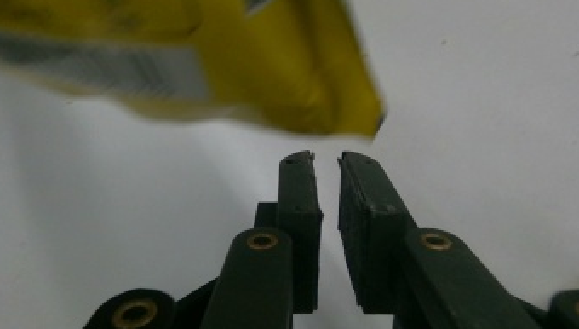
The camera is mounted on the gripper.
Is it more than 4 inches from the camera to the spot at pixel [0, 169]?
Yep.

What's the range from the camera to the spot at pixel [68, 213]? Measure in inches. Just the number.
6.3

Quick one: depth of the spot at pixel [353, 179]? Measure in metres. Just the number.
0.085

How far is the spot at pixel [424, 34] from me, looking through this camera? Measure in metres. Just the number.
0.193

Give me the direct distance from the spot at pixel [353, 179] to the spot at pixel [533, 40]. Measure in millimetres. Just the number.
156

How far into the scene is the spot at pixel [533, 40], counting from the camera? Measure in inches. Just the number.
7.1

